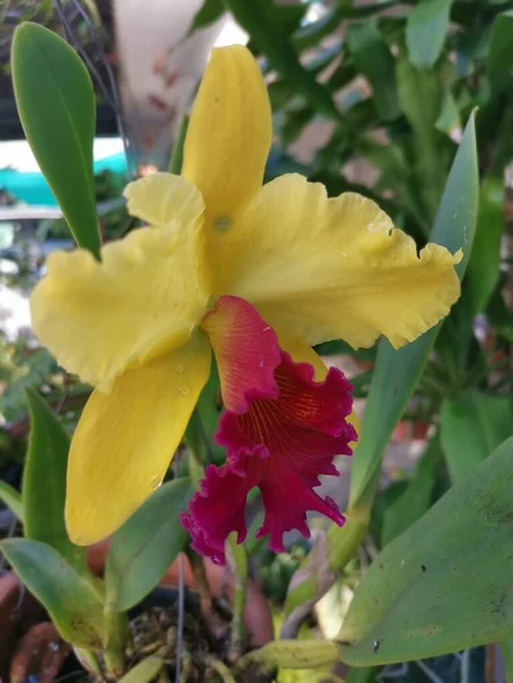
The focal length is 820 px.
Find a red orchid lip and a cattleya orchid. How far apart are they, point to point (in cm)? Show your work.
Red orchid lip: at (268, 436), depth ≈ 24.7 cm
Cattleya orchid: at (231, 311), depth ≈ 24.3 cm
Offset across the image ≈ 3.9 cm
Depth offset = 24.7 - 24.3 = 0.4 cm
Distance = √(offset across the image² + depth offset²) = √(3.9² + 0.4²) = 3.9 cm
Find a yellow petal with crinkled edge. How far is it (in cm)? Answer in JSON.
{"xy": [335, 269], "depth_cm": 24.1}
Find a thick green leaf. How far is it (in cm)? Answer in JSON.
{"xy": [391, 387], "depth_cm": 26.3}
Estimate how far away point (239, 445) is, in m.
0.232
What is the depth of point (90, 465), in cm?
23.1
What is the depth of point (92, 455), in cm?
23.1
